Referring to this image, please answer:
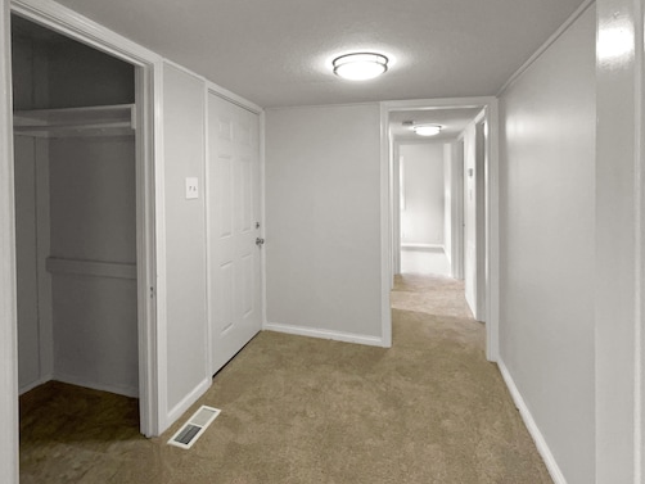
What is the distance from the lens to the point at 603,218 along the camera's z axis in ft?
2.11

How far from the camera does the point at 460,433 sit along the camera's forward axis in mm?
2563

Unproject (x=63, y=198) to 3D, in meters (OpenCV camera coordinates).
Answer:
(-1.84, -0.31, 3.04)

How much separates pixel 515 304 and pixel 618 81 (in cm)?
270

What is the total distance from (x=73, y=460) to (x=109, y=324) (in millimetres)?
1024

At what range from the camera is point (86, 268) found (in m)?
3.02

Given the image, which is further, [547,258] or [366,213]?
[366,213]

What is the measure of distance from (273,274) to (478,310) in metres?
2.23

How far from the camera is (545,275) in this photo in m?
2.39

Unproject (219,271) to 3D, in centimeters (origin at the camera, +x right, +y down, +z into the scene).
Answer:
(-80, 23, 334)

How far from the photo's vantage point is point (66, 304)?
3.11m

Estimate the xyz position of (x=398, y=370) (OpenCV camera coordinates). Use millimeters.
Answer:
(599, 1021, 3470)

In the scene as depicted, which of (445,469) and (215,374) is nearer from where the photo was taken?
(445,469)

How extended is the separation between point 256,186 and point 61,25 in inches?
94.3

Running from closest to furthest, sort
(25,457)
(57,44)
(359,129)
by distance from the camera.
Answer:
1. (25,457)
2. (57,44)
3. (359,129)

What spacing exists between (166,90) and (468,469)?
8.62 feet

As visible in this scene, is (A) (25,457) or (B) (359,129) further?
(B) (359,129)

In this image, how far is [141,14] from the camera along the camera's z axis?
1892 mm

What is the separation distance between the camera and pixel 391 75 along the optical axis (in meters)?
3.01

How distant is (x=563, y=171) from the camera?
2.10 metres

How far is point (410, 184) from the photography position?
1100cm

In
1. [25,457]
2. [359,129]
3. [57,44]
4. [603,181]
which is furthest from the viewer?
[359,129]

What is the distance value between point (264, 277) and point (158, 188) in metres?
2.01
